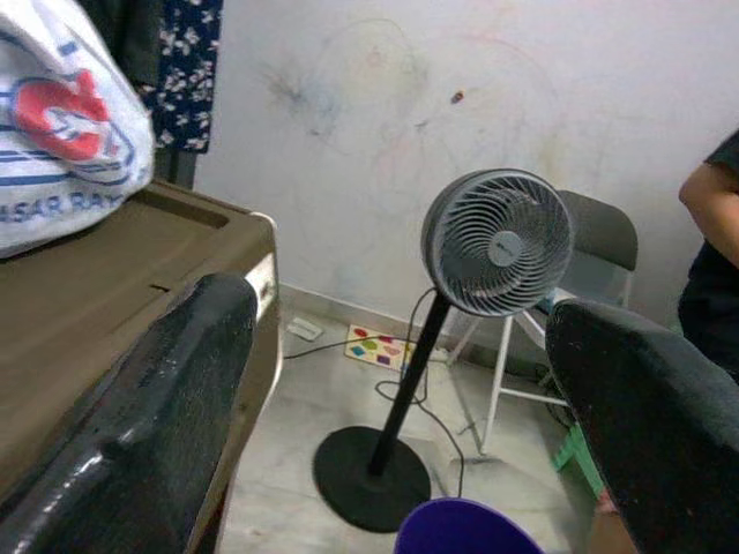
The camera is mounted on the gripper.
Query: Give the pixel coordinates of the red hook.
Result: can't see any red hook
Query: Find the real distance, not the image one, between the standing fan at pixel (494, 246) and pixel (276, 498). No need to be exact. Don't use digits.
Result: seventy-four centimetres
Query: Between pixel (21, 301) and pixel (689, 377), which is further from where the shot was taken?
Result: pixel (21, 301)
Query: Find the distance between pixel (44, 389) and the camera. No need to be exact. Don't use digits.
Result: twenty-two centimetres
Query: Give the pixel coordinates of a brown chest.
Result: (104, 266)
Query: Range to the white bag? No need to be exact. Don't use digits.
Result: thirty-two centimetres
